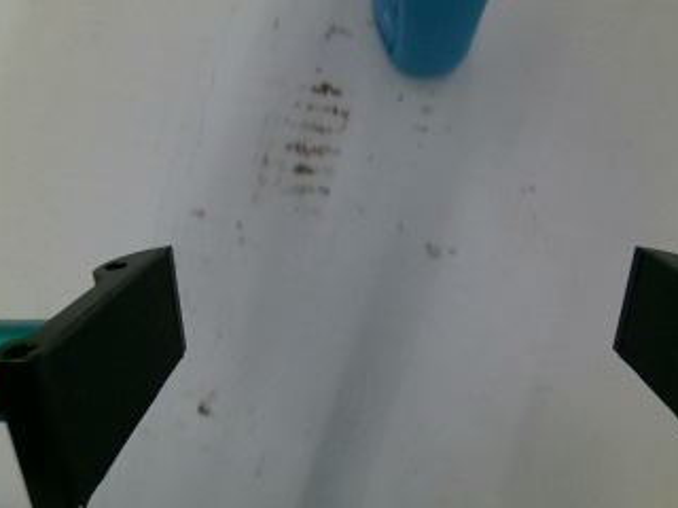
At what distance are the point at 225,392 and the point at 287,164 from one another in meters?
0.124

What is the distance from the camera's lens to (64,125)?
0.849 feet

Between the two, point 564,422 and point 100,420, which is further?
point 564,422

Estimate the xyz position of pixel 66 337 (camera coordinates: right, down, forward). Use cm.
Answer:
(-3.7, 1.1, 6.3)

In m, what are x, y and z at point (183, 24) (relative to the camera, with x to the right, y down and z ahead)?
(-0.085, -0.127, 0.256)

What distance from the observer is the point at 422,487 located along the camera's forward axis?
0.230 metres

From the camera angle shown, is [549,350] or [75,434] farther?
[549,350]

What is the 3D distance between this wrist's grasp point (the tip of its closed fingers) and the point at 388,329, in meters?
0.128

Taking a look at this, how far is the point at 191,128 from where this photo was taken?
0.826 feet

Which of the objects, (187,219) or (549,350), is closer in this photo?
(549,350)

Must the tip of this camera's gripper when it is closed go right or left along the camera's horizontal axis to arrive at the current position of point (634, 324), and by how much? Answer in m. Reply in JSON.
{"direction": "right", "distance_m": 0.047}

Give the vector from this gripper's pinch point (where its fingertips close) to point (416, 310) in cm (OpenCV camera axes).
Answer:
(2.6, 2.1, 12.2)

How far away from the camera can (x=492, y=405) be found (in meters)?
0.229

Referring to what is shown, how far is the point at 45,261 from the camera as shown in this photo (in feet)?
0.839

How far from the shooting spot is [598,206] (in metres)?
0.230

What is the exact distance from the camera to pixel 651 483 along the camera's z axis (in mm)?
220

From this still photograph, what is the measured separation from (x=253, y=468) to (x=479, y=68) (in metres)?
0.241

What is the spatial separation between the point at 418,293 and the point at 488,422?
2.92 inches

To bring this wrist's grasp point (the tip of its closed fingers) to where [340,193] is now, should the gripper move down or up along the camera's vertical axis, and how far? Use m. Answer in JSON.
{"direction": "up", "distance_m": 0.039}

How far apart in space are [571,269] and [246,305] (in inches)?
6.62

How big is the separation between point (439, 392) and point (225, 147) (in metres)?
0.171

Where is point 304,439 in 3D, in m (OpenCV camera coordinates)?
(-0.018, 0.095, 0.237)

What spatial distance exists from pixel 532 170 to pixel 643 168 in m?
0.056

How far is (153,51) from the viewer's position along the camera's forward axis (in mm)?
256

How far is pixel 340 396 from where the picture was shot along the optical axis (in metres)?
0.237
